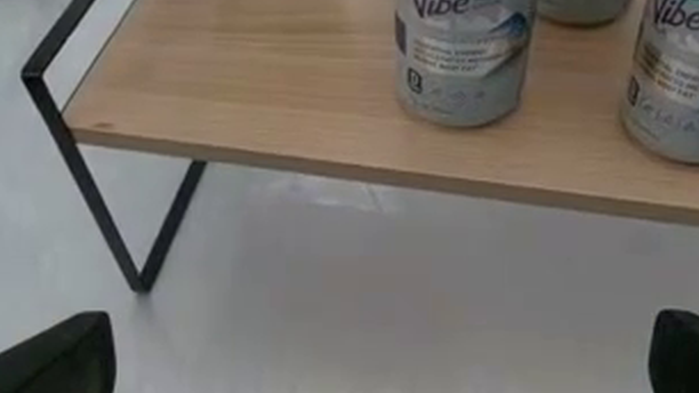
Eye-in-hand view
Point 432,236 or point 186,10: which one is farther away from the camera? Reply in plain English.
Point 432,236, it's more distant.
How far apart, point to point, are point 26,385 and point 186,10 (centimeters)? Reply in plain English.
Somewhere around 35 cm.
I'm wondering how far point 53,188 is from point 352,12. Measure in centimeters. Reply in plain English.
That's roughly 27 cm.
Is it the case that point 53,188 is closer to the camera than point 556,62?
No
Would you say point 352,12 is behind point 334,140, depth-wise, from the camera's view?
Yes
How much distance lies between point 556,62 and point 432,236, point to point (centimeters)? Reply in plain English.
About 16 cm.
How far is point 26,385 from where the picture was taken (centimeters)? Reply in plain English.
Around 8 cm.
